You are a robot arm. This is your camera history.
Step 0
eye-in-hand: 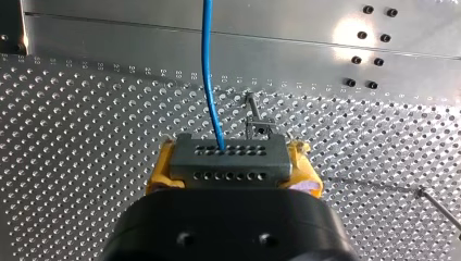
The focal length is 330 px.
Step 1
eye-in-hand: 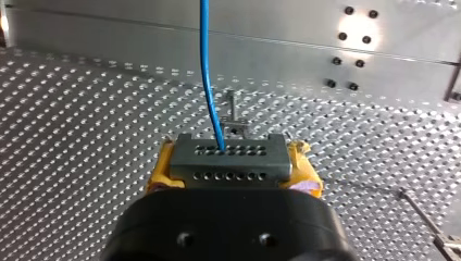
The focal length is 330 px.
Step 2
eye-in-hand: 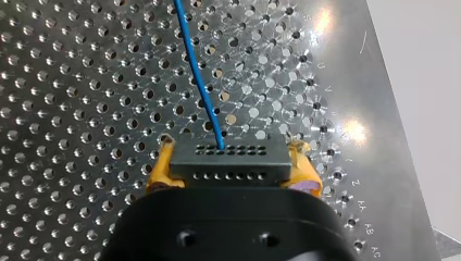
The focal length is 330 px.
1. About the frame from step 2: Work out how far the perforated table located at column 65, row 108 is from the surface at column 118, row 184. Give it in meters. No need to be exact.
approximately 0.08 m
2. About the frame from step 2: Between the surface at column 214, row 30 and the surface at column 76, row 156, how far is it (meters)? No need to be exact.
approximately 0.16 m
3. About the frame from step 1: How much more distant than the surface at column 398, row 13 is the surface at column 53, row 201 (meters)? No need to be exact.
approximately 0.13 m
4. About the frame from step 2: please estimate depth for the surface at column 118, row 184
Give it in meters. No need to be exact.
approximately 0.29 m
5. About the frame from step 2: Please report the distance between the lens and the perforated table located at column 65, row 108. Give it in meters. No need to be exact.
approximately 0.29 m
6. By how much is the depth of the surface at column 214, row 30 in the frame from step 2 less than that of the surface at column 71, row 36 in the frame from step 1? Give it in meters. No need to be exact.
0.15 m
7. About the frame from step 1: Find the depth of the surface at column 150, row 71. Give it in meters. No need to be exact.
approximately 0.45 m
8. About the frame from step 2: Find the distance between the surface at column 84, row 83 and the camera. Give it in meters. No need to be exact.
approximately 0.29 m
